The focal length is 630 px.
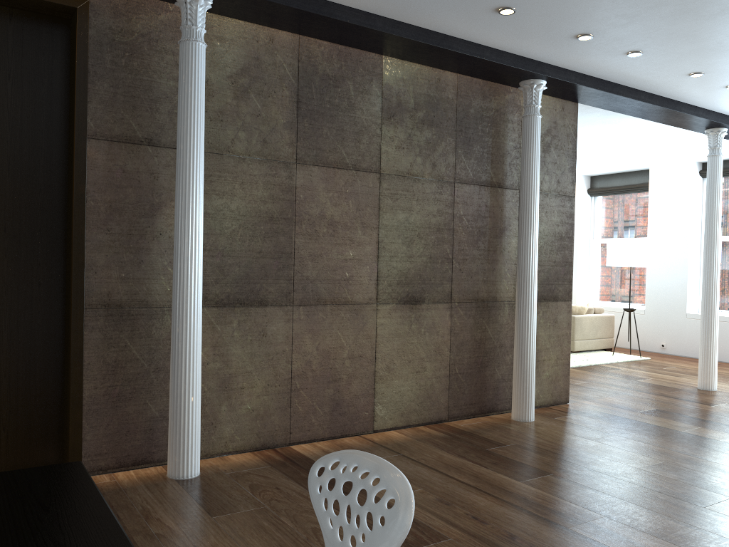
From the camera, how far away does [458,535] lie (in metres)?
3.07

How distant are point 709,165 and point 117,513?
22.3 ft

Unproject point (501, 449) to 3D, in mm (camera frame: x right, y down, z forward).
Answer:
(987, 1264, 4546)

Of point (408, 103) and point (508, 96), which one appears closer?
point (408, 103)

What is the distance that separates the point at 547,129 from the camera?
586cm

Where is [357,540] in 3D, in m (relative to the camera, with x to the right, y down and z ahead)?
(-0.02, 0.62, 1.46)

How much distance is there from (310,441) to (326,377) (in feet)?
1.55

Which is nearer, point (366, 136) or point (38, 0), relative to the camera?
point (38, 0)

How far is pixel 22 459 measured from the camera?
377 centimetres

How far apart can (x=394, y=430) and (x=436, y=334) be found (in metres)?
0.85

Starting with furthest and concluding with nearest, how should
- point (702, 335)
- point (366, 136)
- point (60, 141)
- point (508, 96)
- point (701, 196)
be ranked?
1. point (701, 196)
2. point (702, 335)
3. point (508, 96)
4. point (366, 136)
5. point (60, 141)

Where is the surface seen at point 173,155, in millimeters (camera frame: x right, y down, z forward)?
(-1206, -743, 3983)

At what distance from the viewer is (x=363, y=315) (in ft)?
15.7

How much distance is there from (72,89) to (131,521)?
2.49 meters

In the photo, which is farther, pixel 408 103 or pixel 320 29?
pixel 408 103

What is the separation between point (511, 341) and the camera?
18.6 ft

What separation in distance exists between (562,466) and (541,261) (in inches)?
86.5

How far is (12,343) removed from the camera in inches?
147

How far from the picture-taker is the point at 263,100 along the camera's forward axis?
4305mm

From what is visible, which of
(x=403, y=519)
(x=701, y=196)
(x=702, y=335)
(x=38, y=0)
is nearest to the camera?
(x=403, y=519)

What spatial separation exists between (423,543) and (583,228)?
9450mm

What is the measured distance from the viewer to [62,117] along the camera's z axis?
384 centimetres

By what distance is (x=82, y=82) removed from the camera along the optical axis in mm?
3680
